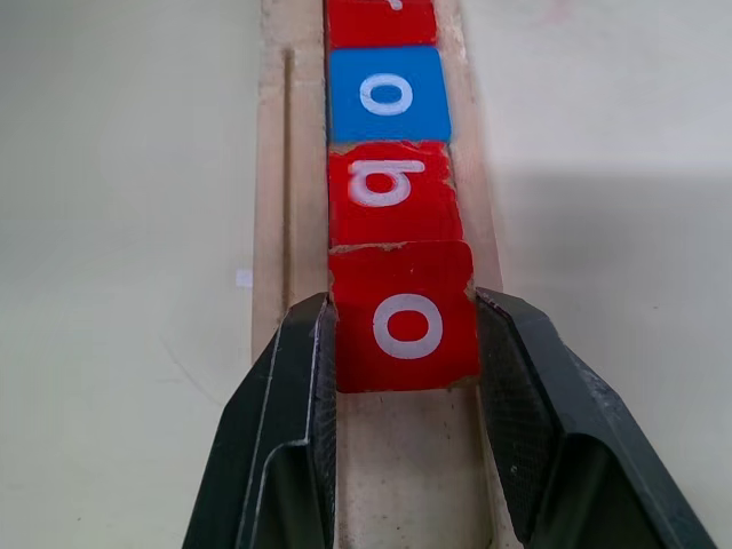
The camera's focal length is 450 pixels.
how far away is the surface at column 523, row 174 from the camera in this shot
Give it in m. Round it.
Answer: 0.12 meters.
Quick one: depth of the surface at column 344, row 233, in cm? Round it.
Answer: 10 centimeters.
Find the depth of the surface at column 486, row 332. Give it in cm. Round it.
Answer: 9 centimeters.
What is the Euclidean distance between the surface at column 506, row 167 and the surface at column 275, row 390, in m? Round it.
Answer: 0.09 meters.
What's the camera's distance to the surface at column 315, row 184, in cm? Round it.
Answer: 12 centimeters.
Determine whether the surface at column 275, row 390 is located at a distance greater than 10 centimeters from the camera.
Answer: No.
